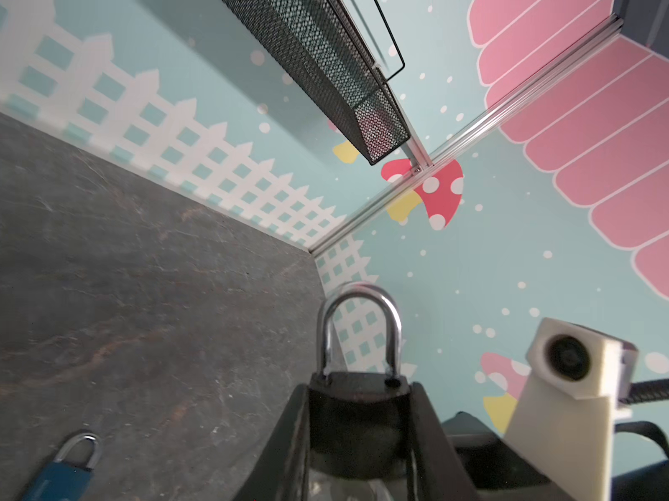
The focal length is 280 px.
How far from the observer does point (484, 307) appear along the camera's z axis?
614 mm

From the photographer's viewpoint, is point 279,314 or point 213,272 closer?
point 213,272

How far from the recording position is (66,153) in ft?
1.429

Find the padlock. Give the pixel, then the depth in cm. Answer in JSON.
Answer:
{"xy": [358, 412], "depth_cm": 8.4}

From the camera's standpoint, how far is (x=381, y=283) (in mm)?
784

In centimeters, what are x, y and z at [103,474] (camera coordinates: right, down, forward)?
(-22.4, 20.4, 29.8)

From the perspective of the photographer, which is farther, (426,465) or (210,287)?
(210,287)

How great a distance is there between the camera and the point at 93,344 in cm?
34.4

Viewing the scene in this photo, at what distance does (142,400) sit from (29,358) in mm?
112

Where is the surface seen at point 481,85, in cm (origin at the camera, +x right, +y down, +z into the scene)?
(35.9, -37.6, 64.4)

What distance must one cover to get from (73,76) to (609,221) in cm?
94.4

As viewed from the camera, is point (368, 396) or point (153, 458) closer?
point (368, 396)

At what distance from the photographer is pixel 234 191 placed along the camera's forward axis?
67.1 cm

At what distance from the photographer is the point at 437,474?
6.1 cm

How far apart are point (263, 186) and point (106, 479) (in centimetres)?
52.7

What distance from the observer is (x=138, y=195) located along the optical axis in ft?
1.623

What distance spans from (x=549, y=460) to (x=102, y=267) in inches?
19.39

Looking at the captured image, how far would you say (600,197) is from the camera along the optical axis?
1.758 ft
